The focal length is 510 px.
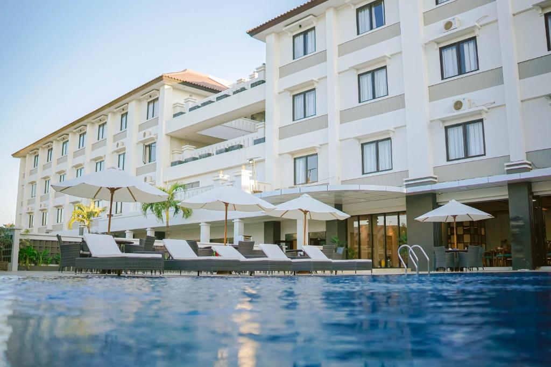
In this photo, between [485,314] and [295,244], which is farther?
[295,244]

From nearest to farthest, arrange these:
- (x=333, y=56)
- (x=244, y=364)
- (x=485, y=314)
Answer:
(x=244, y=364), (x=485, y=314), (x=333, y=56)

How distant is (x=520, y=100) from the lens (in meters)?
18.9

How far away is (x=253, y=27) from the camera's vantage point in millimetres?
28062

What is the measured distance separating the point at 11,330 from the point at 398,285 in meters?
5.35

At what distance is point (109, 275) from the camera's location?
38.2 ft

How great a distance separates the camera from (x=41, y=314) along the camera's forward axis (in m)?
3.36

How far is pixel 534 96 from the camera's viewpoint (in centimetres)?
1862

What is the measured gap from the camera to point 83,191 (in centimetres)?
1557

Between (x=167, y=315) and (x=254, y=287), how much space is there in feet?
11.6

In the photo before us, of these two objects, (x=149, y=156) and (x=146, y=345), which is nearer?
(x=146, y=345)

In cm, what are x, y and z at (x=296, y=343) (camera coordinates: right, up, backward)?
(10, -74, -236)

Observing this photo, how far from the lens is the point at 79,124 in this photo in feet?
144

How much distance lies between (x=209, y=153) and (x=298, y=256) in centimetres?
1382

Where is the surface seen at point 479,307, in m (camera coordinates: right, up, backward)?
(1.54, -0.94, -3.84)

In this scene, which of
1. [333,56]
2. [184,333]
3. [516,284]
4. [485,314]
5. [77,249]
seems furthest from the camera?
[333,56]

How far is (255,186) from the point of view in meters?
24.9

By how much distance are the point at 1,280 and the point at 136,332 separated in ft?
22.2

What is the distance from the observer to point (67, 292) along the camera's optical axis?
5.29 metres

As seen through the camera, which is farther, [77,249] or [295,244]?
[295,244]

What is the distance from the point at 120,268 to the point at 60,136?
40539 millimetres

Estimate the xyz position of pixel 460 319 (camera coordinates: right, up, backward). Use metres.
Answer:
(1.14, -0.84, -3.13)

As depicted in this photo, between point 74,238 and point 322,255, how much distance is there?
962 centimetres
